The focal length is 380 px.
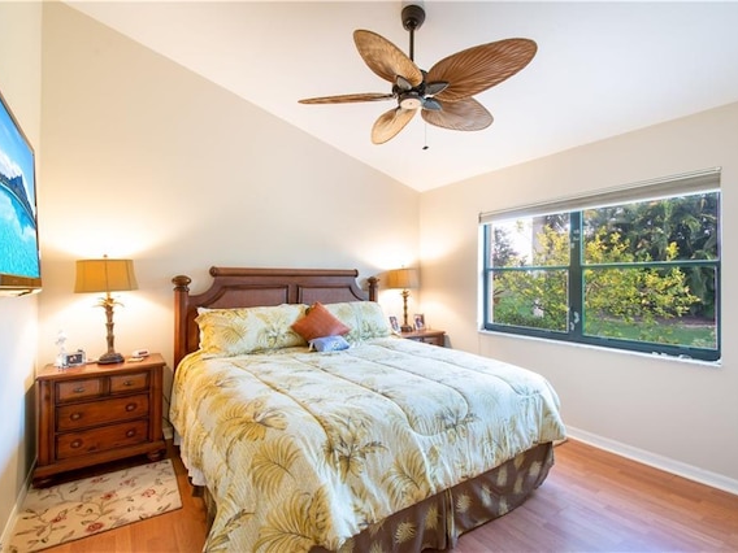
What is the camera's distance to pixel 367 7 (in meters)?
2.22

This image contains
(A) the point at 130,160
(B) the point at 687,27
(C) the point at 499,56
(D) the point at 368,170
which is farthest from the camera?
(D) the point at 368,170

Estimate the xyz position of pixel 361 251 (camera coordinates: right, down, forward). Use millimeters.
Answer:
(-82, -283, 4226)

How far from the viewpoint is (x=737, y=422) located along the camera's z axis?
2.41 m

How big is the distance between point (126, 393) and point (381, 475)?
1.98 metres

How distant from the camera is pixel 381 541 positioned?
1609 millimetres

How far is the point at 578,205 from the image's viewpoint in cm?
316

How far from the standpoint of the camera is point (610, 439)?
2.99 meters

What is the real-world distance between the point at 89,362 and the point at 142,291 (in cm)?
62

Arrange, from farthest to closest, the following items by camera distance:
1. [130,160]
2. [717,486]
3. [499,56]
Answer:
[130,160] > [717,486] > [499,56]

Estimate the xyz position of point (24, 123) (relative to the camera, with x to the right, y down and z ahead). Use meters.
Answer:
(-2.04, -0.90, 2.20)

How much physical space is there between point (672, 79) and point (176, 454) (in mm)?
4185

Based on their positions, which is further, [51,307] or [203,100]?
[203,100]

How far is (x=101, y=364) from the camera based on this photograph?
258 cm

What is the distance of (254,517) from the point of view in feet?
4.40

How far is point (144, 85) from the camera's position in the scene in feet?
9.85

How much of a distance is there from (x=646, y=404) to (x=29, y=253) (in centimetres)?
397

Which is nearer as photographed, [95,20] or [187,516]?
[187,516]

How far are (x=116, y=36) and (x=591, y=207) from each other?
3963 millimetres

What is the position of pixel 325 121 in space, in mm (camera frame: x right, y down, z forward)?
(-411, -1460, 3563)

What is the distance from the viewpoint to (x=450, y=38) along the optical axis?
2.34m

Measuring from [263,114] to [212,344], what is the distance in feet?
7.19

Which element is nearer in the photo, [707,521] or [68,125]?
[707,521]
